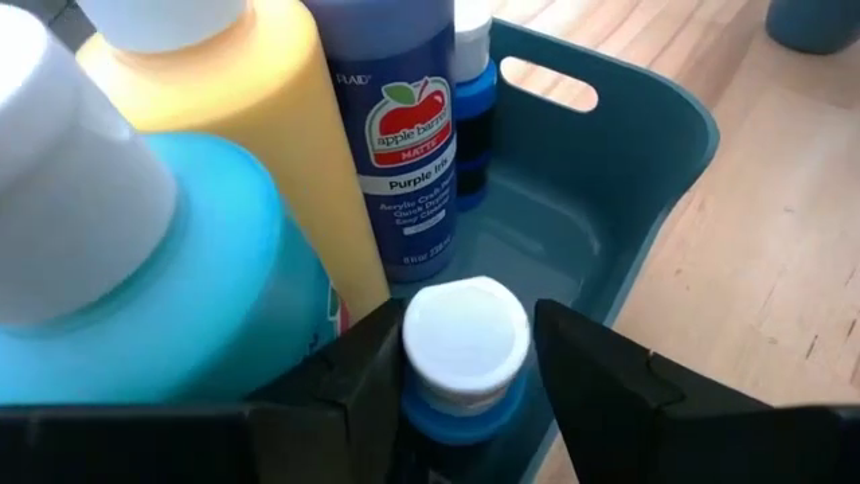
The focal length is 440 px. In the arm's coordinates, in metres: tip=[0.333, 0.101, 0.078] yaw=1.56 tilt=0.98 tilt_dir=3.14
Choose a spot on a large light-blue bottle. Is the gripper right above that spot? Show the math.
Large light-blue bottle: at (148, 281)
Where the gripper would land: (473, 321)
Gap right in the picture ≈ -0.043 m
Gap up in the picture ≈ -0.023 m (measured parallel to the ground, though from here the point appears above the landing spot)
Picture right, in the arm's axes = (cos(yaw), sin(yaw)) = (cos(1.56), sin(1.56)) = (0.011, 1.000)
Picture up, in the arm's axes = (-sin(yaw), cos(yaw)) = (-1.000, 0.011)
Move = gap right · picture right + gap up · picture up = -0.043 · (0.011, 1.000) + (-0.023) · (-1.000, 0.011) = (0.023, -0.043) m
New position = tip + move = (0.333, 0.101) + (0.023, -0.043) = (0.356, 0.058) m
Length of the move = √(0.023² + (-0.043)²) = 0.049 m
Lined up (within 0.02 m)? 0.049 ≥ 0.02, so no
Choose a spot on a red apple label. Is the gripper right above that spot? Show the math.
Red apple label: at (402, 135)
Where the gripper would land: (473, 321)
Gap right in the picture ≈ -0.020 m
Gap up in the picture ≈ 0.053 m
Picture right, in the arm's axes = (cos(yaw), sin(yaw)) = (cos(1.56), sin(1.56)) = (0.011, 1.000)
Picture up, in the arm's axes = (-sin(yaw), cos(yaw)) = (-1.000, 0.011)
Move = gap right · picture right + gap up · picture up = -0.020 · (0.011, 1.000) + 0.053 · (-1.000, 0.011) = (-0.053, -0.019) m
New position = tip + move = (0.333, 0.101) + (-0.053, -0.019) = (0.280, 0.082) m
Length of the move = √((-0.053)² + (-0.019)²) = 0.056 m
Lined up (within 0.02 m)? 0.056 ≥ 0.02, so no
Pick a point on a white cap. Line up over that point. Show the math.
White cap: at (462, 352)
Where the gripper would land: (473, 321)
Gap right in the picture ≈ -0.004 m
Gap up in the picture ≈ -0.016 m
Picture right, in the arm's axes = (cos(yaw), sin(yaw)) = (cos(1.56), sin(1.56)) = (0.011, 1.000)
Picture up, in the arm's axes = (-sin(yaw), cos(yaw)) = (-1.000, 0.011)
Move = gap right · picture right + gap up · picture up = -0.004 · (0.011, 1.000) + (-0.016) · (-1.000, 0.011) = (0.016, -0.004) m
New position = tip + move = (0.333, 0.101) + (0.016, -0.004) = (0.349, 0.097) m
Length of the move = √(0.016² + (-0.004)²) = 0.016 m
Lined up before moving (within 0.02 m)? 0.016 < 0.02, so yes
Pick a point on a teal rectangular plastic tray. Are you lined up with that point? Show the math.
Teal rectangular plastic tray: at (645, 148)
Where the gripper would land: (473, 321)
Gap right in the picture ≈ 0.076 m
Gap up in the picture ≈ 0.087 m
Picture right, in the arm's axes = (cos(yaw), sin(yaw)) = (cos(1.56), sin(1.56)) = (0.011, 1.000)
Picture up, in the arm's axes = (-sin(yaw), cos(yaw)) = (-1.000, 0.011)
Move = gap right · picture right + gap up · picture up = 0.076 · (0.011, 1.000) + 0.087 · (-1.000, 0.011) = (-0.086, 0.077) m
New position = tip + move = (0.333, 0.101) + (-0.086, 0.077) = (0.247, 0.178) m
Length of the move = √((-0.086)² + 0.077²) = 0.115 m
Lined up (within 0.02 m)? 0.115 ≥ 0.02, so no
